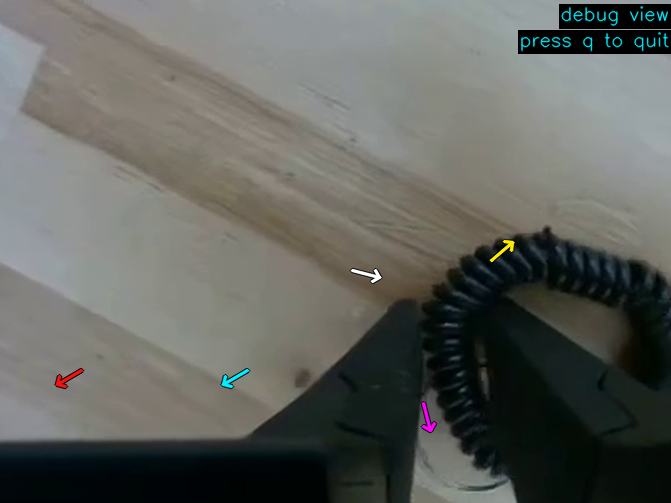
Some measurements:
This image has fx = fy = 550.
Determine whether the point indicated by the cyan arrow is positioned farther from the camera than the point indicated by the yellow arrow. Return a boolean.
true
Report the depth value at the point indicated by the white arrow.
114 millimeters
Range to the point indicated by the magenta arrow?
121 millimeters
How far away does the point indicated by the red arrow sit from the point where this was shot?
134 millimeters
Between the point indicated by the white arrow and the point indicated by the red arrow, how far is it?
79 millimeters
